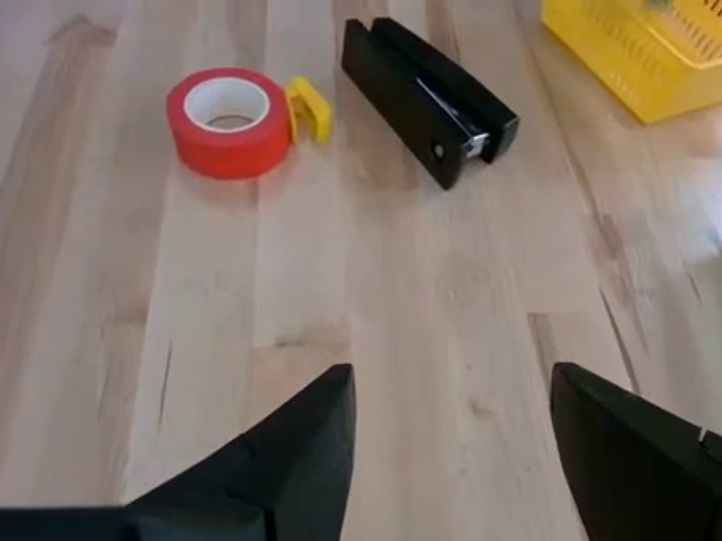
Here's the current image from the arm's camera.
Prompt: The red tape roll lands on which side, right or left, if the image is flipped side-to-side? Format: JSON
Response: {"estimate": "right"}

Prompt: If a visual-servo error is the red tape roll's pixel position minus the black stapler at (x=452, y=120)'s, does the x part of that error point right or left? Format: JSON
Response: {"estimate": "left"}

